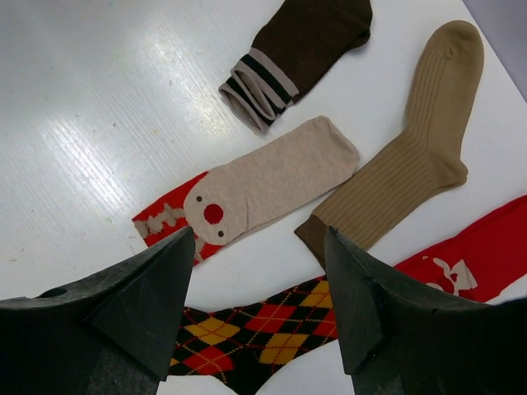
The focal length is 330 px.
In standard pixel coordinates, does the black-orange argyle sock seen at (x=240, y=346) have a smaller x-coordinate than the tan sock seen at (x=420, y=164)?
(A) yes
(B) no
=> A
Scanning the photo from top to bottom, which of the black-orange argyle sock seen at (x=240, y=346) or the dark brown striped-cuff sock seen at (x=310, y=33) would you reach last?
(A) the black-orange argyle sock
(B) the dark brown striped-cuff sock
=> A
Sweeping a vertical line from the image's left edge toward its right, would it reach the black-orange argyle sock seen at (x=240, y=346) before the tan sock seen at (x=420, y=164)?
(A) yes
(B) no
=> A
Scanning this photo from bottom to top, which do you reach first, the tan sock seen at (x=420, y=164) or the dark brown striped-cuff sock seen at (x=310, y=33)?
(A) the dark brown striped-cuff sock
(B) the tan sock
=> B
